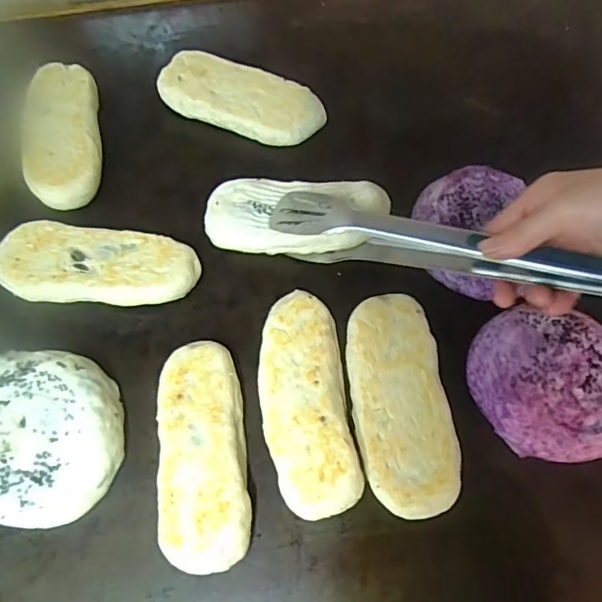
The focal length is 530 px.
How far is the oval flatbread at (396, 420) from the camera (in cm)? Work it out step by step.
Edge pixels: (375, 296), (426, 519)
Real size ≈ 16.4 cm
Apparent size = √((426 - 375)² + (519 - 296)²) = 229 px
Depth = focal length · real size / apparent size = 530 · 16.4 / 229 = 38.0 cm
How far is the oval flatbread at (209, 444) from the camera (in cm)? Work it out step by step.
Edge pixels: (200, 341), (206, 574)
Real size ≈ 16.2 cm
Apparent size = √((206 - 200)² + (574 - 341)²) = 233 px
Depth = focal length · real size / apparent size = 530 · 16.2 / 233 = 36.8 cm
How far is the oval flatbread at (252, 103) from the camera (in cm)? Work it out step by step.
Edge pixels: (160, 70), (323, 126)
Real size ≈ 15.8 cm
Apparent size = √((323 - 160)² + (126 - 70)²) = 172 px
Depth = focal length · real size / apparent size = 530 · 15.8 / 172 = 48.7 cm
